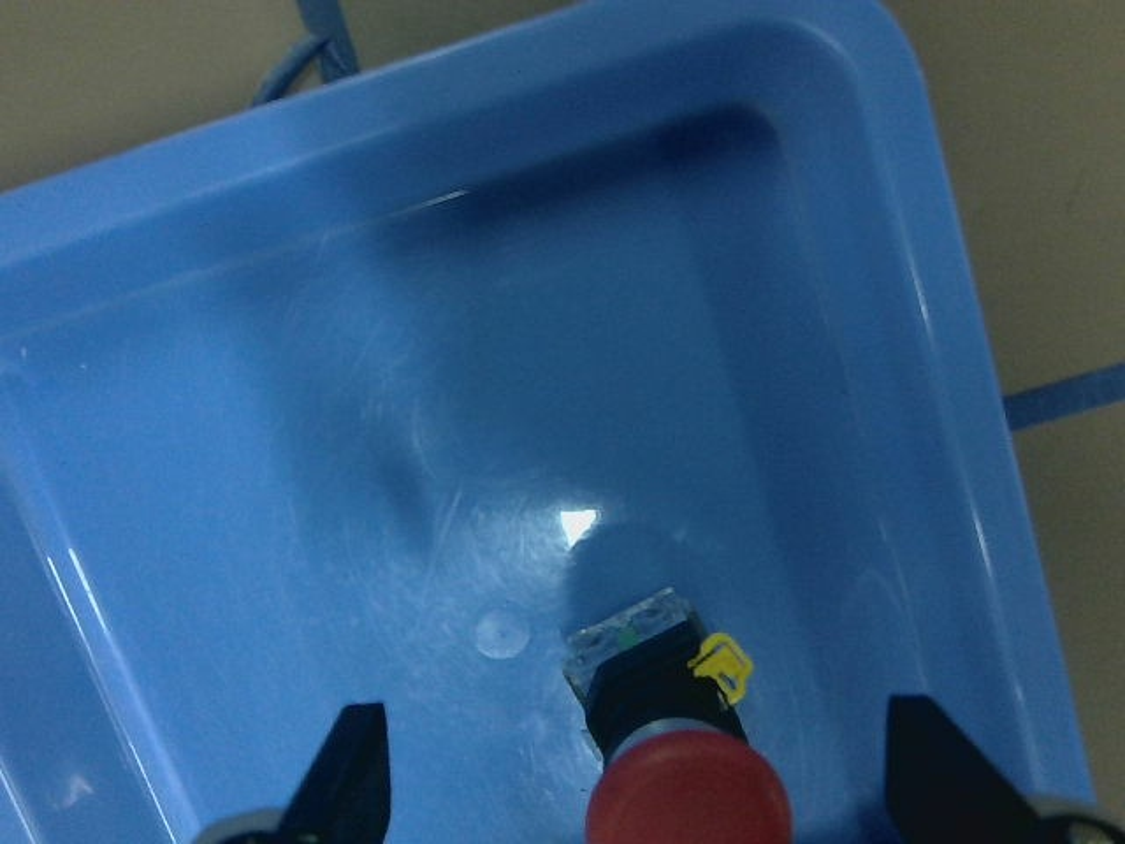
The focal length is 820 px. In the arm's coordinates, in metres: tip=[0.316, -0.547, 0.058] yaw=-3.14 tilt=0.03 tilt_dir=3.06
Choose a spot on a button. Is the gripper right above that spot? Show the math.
Button: pixel (677, 741)
Going straight down, the gripper lands at: (630, 717)
Gap right in the picture ≈ 0.008 m
Gap up in the picture ≈ 0.001 m
Picture right, in the arm's axes = (cos(yaw), sin(yaw)) = (cos(-3.14), sin(-3.14)) = (-1.000, -0.002)
Picture up, in the arm's axes = (-sin(yaw), cos(yaw)) = (0.002, -1.000)
Move = gap right * picture right + gap up * picture up = 0.008 * (-1.000, -0.002) + 0.001 * (0.002, -1.000) = (-0.008, -0.001) m
Target = tip + move = (0.316, -0.547) + (-0.008, -0.001) = (0.308, -0.548) m
Length of the move = sqrt((-0.008)^2 + (-0.001)^2) = 0.008 m
Lined up (within 0.02 m)? 0.008 < 0.02, so yes
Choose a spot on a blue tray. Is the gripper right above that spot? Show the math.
Blue tray: pixel (354, 352)
Going straight down, the gripper lands at: (630, 717)
Gap right in the picture ≈ -0.063 m
Gap up in the picture ≈ 0.071 m
Picture right, in the arm's axes = (cos(yaw), sin(yaw)) = (cos(-3.14), sin(-3.14)) = (-1.000, -0.002)
Picture up, in the arm's axes = (-sin(yaw), cos(yaw)) = (0.002, -1.000)
Move = gap right * picture right + gap up * picture up = -0.063 * (-1.000, -0.002) + 0.071 * (0.002, -1.000) = (0.063, -0.071) m
Target = tip + move = (0.316, -0.547) + (0.063, -0.071) = (0.379, -0.618) m
Length of the move = sqrt(0.063^2 + (-0.071)^2) = 0.095 m
Lined up (within 0.02 m)? 0.095 >= 0.02, so no
